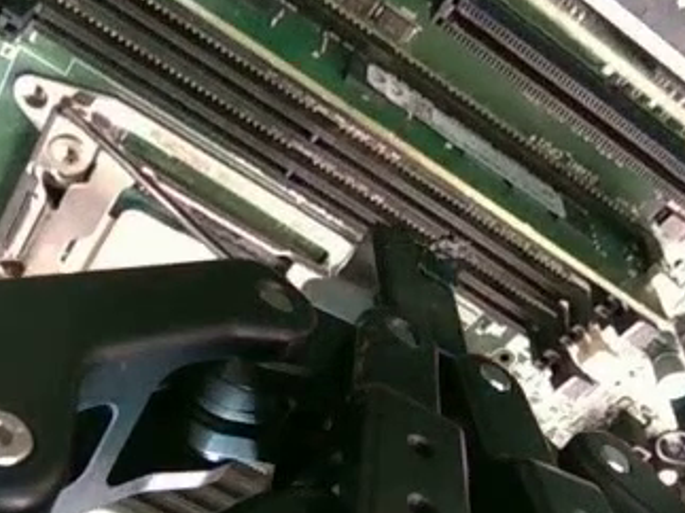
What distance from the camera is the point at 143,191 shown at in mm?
188

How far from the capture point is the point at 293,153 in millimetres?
183

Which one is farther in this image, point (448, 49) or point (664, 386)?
point (664, 386)

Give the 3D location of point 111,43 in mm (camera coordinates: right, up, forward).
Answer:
(-46, 42, 171)

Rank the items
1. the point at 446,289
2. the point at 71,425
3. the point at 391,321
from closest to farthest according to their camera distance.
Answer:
the point at 71,425 → the point at 391,321 → the point at 446,289

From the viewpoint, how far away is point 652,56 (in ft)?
0.325

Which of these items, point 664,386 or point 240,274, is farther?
point 664,386

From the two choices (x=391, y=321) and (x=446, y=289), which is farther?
(x=446, y=289)

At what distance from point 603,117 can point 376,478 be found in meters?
0.106

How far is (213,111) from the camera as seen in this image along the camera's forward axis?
17.6 cm

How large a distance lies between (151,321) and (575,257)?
8.8 centimetres

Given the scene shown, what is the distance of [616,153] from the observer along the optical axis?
0.558ft

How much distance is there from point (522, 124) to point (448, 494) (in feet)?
0.359

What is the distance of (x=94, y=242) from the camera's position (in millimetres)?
194

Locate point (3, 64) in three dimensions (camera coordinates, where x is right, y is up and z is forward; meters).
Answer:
(-0.072, 0.040, 0.180)

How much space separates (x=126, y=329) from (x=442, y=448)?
0.037 metres

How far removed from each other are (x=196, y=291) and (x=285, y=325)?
0.012 metres

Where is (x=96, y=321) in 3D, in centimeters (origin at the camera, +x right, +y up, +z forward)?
(-2.7, -0.7, 9.1)

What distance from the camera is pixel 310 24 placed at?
0.518 ft

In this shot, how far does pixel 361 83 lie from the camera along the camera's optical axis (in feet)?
0.492

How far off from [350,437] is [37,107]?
0.124 meters

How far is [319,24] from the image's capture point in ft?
0.526

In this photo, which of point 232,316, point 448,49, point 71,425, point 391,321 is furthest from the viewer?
point 448,49
